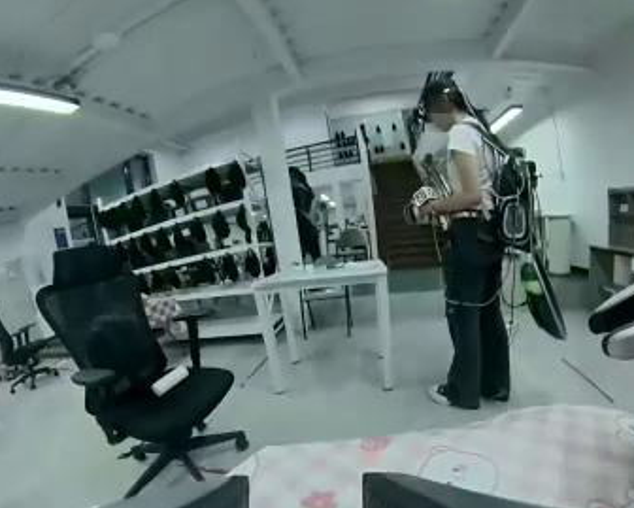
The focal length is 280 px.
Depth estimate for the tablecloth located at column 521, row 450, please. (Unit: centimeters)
21.9 cm
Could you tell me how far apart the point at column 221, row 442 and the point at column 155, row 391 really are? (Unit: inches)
19.8 in
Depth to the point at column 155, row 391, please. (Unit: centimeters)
98.0 cm
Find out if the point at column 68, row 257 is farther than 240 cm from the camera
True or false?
false
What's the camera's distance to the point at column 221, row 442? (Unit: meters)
1.201 m
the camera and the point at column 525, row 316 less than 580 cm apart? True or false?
true
